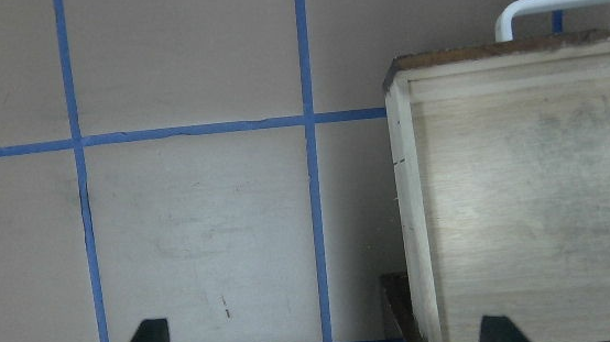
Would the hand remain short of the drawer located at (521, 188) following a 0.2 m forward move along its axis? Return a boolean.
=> True
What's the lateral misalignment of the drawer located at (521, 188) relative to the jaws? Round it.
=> Around 0.16 m to the right.
